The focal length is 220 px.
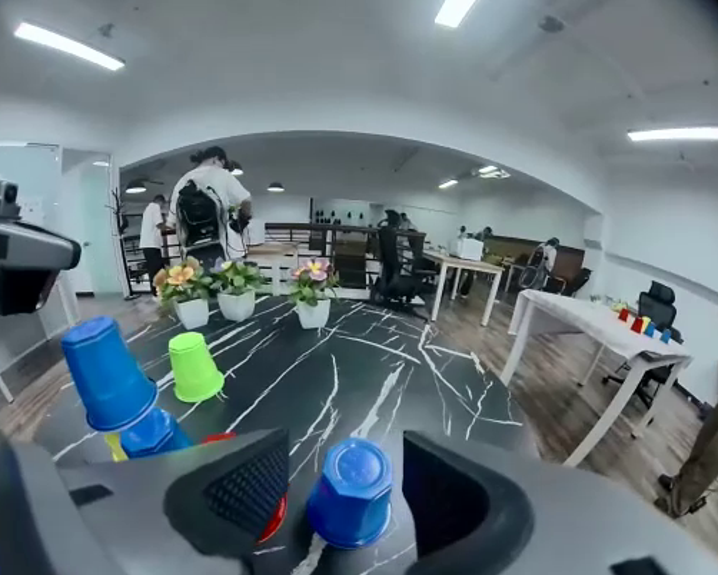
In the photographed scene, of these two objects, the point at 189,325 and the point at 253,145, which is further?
the point at 253,145

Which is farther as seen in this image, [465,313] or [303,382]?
[465,313]

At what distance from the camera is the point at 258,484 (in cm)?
6.3

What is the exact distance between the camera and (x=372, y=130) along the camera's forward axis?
7.470 ft

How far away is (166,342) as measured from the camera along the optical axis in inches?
13.34

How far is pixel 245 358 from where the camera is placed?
1.087 ft

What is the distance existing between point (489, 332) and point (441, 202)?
3501mm

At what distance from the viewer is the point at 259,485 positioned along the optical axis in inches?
2.49

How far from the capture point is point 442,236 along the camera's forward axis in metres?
5.01

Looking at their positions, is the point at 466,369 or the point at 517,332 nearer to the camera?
the point at 466,369

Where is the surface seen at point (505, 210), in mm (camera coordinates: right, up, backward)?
(3429, 1889, -4601)

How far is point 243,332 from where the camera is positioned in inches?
16.37

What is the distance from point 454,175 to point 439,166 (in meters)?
0.42

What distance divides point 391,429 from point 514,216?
576.4cm

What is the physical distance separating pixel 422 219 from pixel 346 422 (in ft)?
16.80

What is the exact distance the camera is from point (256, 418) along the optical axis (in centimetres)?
21.4

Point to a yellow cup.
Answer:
(113,446)

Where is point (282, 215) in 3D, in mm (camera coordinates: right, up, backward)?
(-1553, 1527, -4298)
